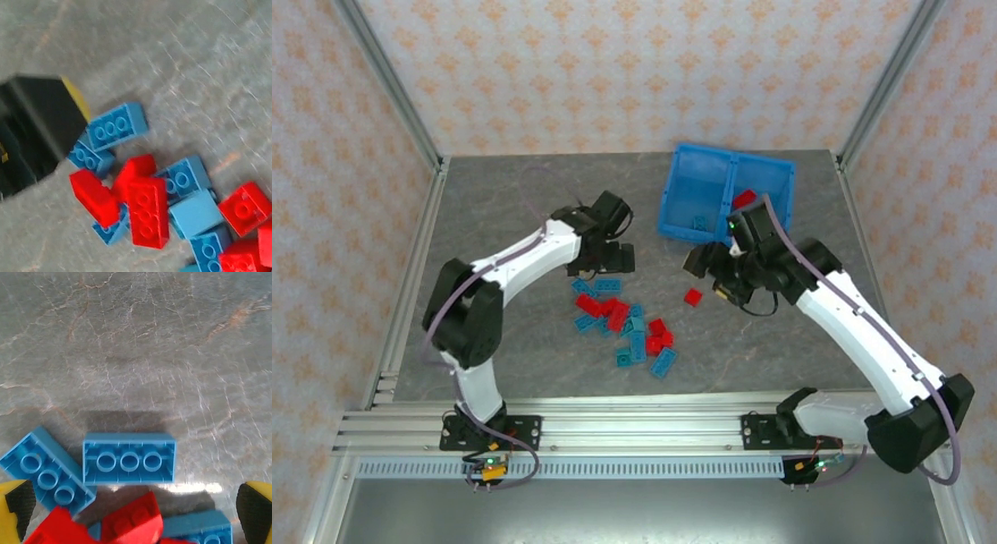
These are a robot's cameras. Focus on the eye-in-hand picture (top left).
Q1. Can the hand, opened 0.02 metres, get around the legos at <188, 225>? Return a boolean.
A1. False

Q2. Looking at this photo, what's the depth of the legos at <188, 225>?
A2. 12.2 inches or so.

